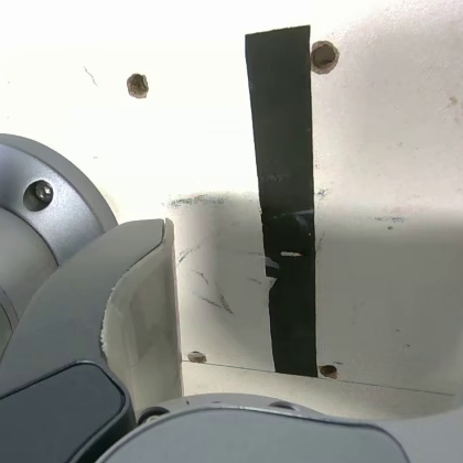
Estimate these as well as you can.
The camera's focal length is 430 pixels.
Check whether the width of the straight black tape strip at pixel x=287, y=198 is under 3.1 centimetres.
yep

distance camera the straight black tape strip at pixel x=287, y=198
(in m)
It's roughly 0.162 metres from the lens.

